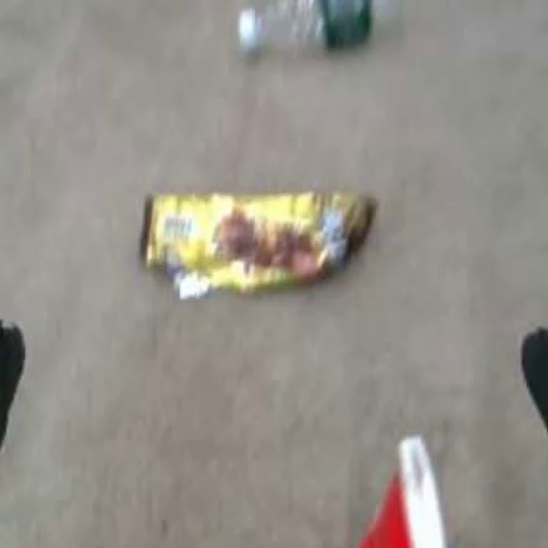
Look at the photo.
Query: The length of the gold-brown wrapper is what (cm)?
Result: 18.9 centimetres.
